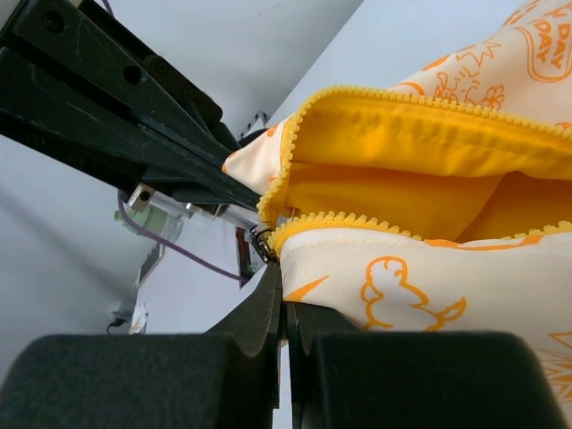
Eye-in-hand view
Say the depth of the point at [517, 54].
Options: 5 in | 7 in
7 in
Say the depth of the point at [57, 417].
1 in.
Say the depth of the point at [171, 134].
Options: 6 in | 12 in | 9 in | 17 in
6 in
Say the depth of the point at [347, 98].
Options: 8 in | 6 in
6 in
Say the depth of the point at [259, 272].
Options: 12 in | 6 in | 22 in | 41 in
22 in
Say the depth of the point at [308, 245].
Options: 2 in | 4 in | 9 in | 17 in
4 in
